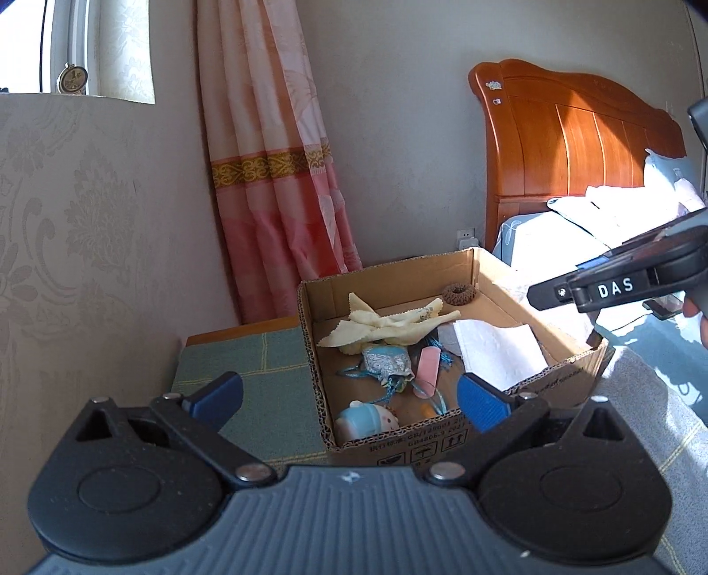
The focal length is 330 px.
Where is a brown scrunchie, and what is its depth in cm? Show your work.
Position in the image: (458, 294)
Edges: (441, 294), (474, 294)
Size in pixels = 474 - 441 = 33 px
Real size ~ 4.4 cm
Depth = focal length * real size / size in pixels = 330 * 4.4 / 33 = 44.0 cm
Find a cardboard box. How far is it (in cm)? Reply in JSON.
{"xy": [402, 286], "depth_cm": 42.8}
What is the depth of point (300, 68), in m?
0.668
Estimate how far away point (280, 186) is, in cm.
72.7
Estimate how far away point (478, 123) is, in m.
1.100
